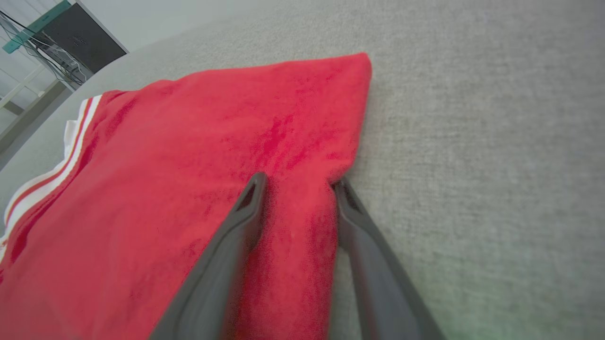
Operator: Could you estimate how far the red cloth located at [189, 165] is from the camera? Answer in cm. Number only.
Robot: 11.5
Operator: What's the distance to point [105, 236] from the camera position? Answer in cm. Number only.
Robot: 11.2
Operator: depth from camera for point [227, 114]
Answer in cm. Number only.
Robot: 12.5
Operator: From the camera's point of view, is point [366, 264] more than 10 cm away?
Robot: No
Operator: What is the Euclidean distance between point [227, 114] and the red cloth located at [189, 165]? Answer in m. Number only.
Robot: 0.033
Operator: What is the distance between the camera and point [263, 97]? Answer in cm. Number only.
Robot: 12.3
